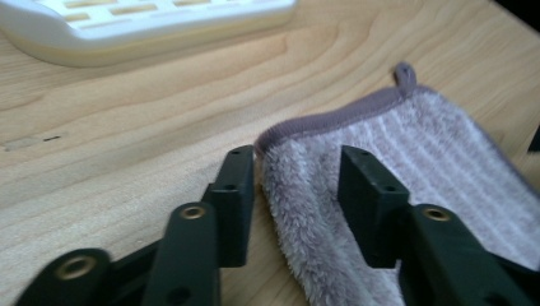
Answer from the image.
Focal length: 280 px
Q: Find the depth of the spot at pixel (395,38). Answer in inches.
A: 8.6
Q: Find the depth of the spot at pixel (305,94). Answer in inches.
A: 6.2
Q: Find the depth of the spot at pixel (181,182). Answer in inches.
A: 4.3
